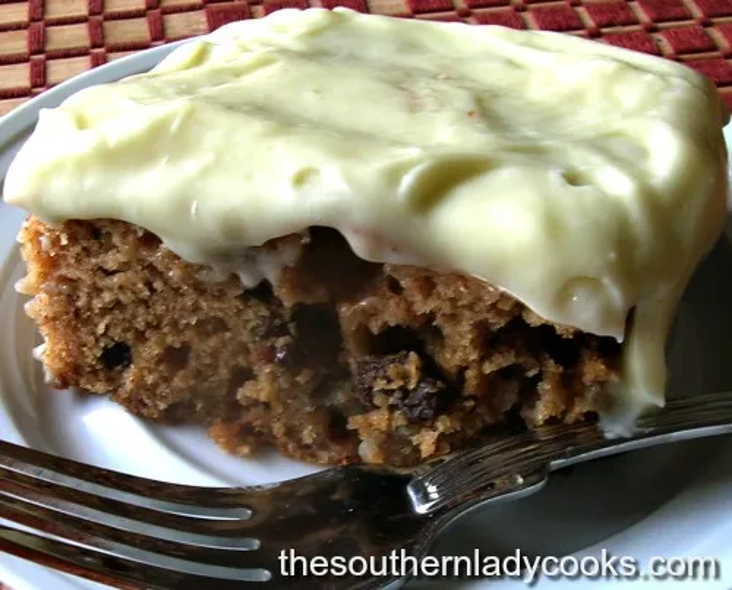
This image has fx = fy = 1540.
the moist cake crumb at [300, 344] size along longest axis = 7.8 cm
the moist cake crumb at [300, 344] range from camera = 20.7 cm
